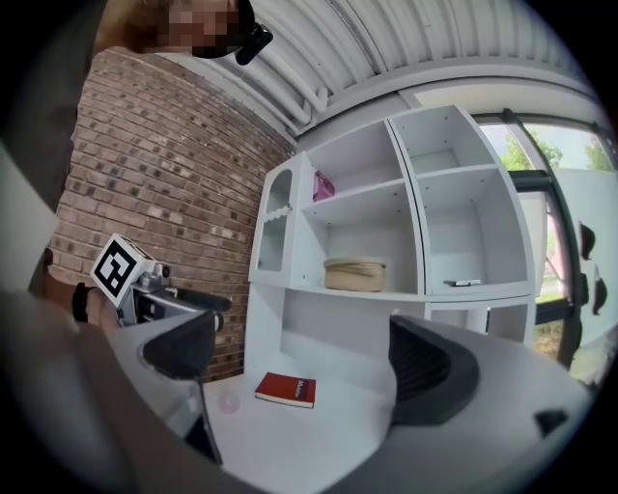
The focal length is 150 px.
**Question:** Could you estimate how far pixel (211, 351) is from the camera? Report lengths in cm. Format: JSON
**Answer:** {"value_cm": 8.6}

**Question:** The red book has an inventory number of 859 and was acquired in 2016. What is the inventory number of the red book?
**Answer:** The inventory number of the red book is 859.

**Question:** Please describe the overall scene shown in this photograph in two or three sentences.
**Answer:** The photograph shows an indoor space with a white shelving unit standing beside a brick wall, beneath a white corrugated ceiling. A few items rest on the shelves, and a red book lies on the white surface below. Gripper jaws are visible in the foreground, and daylight enters through windows on the right.

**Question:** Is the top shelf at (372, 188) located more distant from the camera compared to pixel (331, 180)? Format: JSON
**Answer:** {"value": false}

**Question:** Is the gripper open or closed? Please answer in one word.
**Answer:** Open

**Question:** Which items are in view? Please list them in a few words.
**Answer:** White shelving unit, red book, beige pouch-like item, small purple item, black-and-white marker, brick wall, windows.

